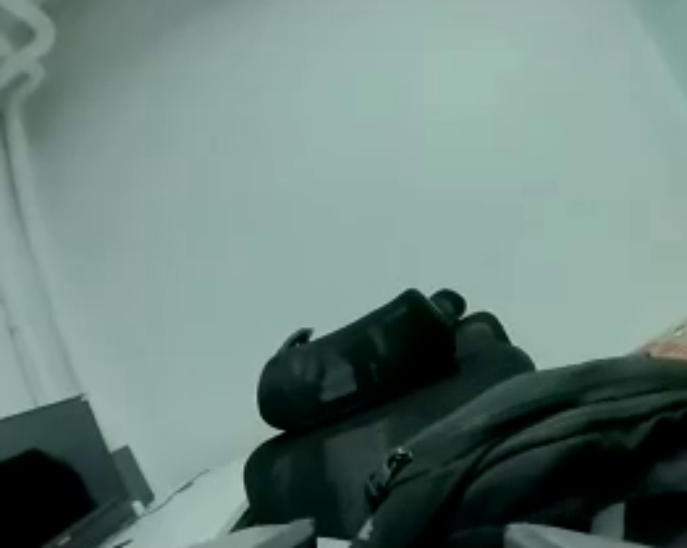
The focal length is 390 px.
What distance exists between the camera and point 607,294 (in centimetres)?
150.7

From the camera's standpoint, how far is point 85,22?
1.92 meters

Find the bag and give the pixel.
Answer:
[612, 441]

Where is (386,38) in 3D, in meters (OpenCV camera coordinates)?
(0.174, -1.105, 1.744)

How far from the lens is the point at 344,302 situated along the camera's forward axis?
160.7 centimetres

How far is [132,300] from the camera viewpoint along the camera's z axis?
65.48 inches

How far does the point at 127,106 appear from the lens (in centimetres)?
180.1

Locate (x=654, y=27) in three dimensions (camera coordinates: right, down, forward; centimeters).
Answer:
(155.1, -136.3, 156.7)

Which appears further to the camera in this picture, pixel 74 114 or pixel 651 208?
pixel 74 114

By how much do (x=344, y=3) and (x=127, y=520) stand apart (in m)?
2.37

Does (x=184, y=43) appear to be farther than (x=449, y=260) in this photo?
Yes

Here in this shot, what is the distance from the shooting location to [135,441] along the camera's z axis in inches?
62.52

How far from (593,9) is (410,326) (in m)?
2.12

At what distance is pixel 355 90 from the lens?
5.649 ft

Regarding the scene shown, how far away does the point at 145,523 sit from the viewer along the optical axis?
112.9 cm

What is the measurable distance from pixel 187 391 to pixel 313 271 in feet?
2.41

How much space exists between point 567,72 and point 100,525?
259.7 cm
